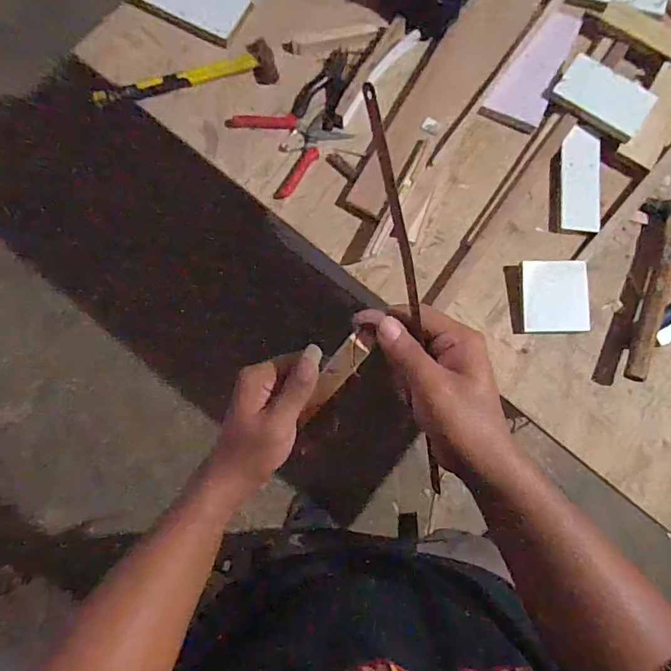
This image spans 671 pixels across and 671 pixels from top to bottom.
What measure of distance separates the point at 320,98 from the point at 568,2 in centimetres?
43.9

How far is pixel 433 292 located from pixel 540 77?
40.0 cm

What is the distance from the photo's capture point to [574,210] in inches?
30.60

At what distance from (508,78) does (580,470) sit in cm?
63.1

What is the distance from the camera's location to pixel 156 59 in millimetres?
832

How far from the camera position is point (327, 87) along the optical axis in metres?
0.827

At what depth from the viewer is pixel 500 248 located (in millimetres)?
774

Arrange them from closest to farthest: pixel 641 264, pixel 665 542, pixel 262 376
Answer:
pixel 262 376, pixel 665 542, pixel 641 264

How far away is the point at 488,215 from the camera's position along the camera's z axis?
787mm

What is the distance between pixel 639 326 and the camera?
720 millimetres

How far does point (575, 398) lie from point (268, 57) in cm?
72.0

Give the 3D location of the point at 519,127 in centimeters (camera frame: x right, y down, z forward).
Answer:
(30.3, -33.7, 81.4)

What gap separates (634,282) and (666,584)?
0.448 metres

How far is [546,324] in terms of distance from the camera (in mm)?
743

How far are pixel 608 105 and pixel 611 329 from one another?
36.3 centimetres

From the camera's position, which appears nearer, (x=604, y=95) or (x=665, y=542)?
(x=665, y=542)

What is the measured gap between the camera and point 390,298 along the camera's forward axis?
2.545ft

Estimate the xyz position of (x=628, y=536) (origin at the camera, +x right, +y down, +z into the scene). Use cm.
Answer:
(42.6, 29.2, 68.4)

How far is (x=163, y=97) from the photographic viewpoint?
83.3 cm

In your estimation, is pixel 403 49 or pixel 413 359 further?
pixel 403 49

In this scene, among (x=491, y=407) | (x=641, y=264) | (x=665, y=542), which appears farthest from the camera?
(x=641, y=264)

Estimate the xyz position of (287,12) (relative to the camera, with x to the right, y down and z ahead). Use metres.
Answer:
(-0.074, -0.523, 0.851)

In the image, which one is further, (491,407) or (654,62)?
(654,62)
